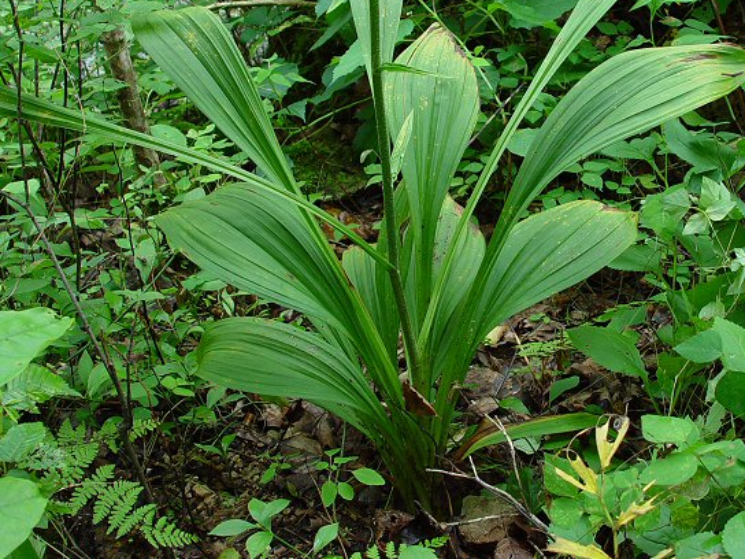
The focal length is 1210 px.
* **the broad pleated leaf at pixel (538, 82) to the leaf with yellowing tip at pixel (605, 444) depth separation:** 29.3 cm.
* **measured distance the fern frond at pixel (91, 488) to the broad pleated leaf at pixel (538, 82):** 57.1 cm.
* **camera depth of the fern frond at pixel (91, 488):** 107.1 cm.
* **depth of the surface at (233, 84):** 119.5 cm.
